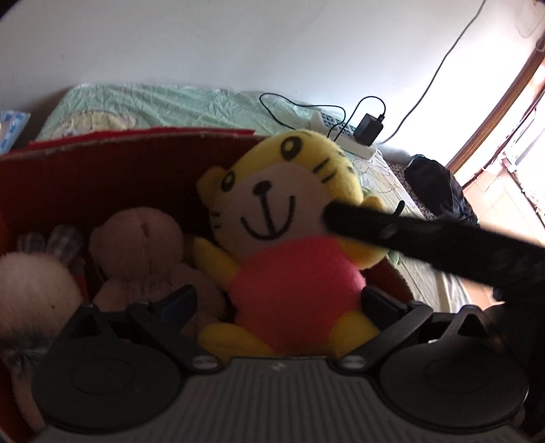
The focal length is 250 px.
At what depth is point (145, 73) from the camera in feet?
1.332

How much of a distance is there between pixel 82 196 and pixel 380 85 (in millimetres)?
796

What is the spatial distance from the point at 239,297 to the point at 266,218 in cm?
5.1

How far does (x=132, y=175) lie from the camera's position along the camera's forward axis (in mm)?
167

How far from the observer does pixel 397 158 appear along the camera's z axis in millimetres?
993

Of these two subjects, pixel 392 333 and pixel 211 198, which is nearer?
pixel 392 333

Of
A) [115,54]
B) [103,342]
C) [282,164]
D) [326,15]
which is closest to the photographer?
[103,342]

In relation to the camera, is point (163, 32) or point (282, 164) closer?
point (282, 164)

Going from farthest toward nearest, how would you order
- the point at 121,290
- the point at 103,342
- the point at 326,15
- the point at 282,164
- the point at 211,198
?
the point at 326,15, the point at 211,198, the point at 282,164, the point at 121,290, the point at 103,342

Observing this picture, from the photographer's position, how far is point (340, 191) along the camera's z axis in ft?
0.497

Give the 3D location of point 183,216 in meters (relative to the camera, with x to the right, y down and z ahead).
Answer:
(-0.091, -0.009, 0.224)

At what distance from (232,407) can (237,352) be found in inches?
3.50

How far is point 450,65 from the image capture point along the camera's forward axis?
0.629 m

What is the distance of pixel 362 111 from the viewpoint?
72.7cm

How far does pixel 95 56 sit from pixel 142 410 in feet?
1.907

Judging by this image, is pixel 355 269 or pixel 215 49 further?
pixel 215 49

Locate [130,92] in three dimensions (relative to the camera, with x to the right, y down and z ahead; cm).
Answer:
(-29.9, -26.6, 38.5)

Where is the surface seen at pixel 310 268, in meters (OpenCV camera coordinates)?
(0.016, 0.023, 0.138)

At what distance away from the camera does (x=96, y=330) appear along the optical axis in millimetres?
71

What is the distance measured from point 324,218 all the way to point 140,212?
11.3 centimetres

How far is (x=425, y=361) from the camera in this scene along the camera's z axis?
54 mm

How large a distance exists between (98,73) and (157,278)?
50.7 centimetres

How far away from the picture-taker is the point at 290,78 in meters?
0.557
